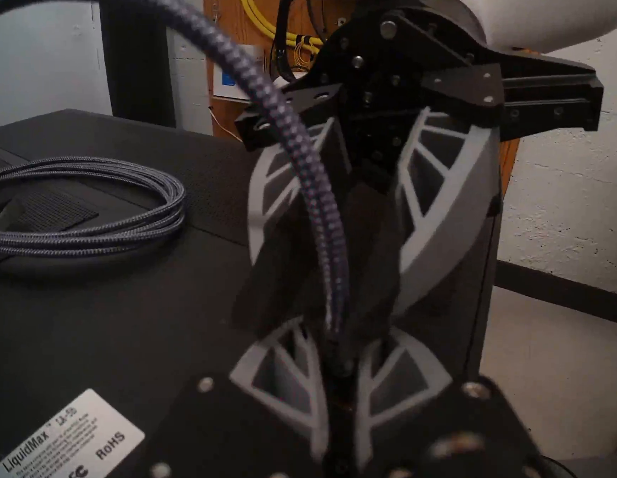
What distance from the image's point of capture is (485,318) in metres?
0.146

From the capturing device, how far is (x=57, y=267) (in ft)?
0.562

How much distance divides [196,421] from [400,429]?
42 mm

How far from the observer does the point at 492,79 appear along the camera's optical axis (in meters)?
0.113

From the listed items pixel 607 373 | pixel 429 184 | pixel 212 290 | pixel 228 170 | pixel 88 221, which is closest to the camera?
pixel 429 184

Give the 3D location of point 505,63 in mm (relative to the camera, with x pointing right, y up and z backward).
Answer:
(82, 73, -127)

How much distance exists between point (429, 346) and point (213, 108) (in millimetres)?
1516

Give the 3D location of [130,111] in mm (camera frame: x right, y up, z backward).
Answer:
(-783, 552, -1459)

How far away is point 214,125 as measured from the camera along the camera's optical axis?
1.493 meters

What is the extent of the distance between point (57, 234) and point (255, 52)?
120.4 centimetres

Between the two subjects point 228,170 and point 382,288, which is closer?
point 382,288

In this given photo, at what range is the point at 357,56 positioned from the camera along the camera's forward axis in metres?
0.152

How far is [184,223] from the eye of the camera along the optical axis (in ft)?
0.689

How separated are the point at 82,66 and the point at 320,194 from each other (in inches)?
72.08

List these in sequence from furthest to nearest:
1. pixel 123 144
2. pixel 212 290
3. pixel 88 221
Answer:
pixel 123 144, pixel 88 221, pixel 212 290

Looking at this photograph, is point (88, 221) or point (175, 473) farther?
point (88, 221)

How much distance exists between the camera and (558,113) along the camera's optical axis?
0.389 feet

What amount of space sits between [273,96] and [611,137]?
3.763ft

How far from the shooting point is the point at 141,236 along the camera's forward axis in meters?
0.184

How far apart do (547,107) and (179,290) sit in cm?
17.5

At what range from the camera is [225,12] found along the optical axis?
1207mm

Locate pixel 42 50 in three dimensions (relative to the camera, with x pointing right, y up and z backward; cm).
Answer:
(-110.3, 75.8, -122.9)
